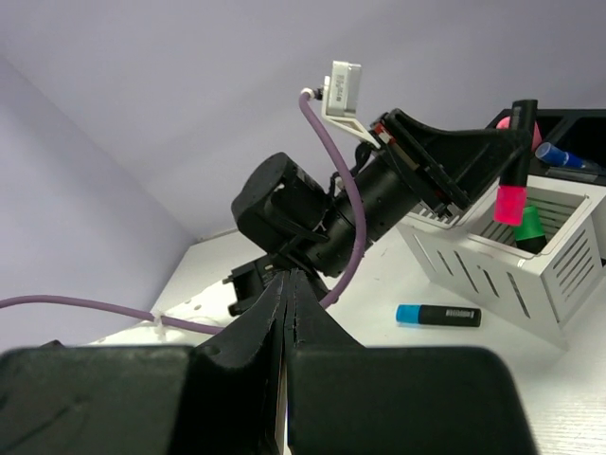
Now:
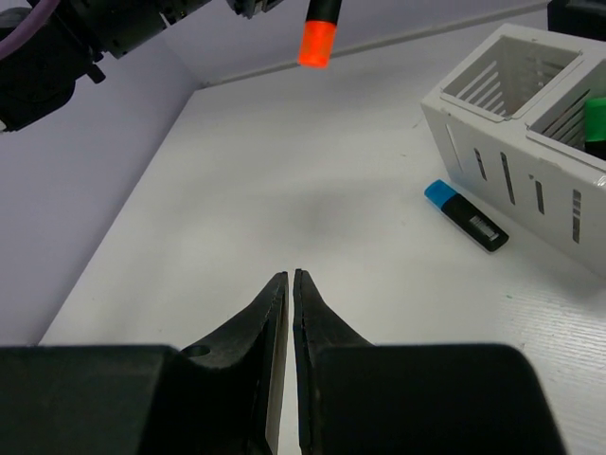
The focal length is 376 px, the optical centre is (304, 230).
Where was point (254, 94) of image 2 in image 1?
[244, 244]
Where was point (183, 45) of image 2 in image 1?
[180, 210]
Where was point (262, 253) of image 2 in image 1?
hidden
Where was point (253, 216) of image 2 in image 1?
hidden
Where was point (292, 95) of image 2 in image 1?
hidden
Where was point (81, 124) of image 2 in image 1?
[88, 282]
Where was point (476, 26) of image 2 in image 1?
hidden
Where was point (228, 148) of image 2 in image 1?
hidden
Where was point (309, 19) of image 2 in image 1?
moved
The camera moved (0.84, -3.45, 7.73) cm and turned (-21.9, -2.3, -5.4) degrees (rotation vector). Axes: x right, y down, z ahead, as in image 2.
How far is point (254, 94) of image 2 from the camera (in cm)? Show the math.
In image 1: (244, 244)
Lens distortion: small
With the camera's turn undone = (244, 244) rotated by (21.9, 2.3, 5.4) degrees = (262, 90)
Disparity in x = 262 − 254 = 8 px, too small to triangulate
Depth ≈ 78.1 cm
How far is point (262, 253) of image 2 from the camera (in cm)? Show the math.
In image 1: hidden, so can't triangulate
Depth ≈ 53.4 cm
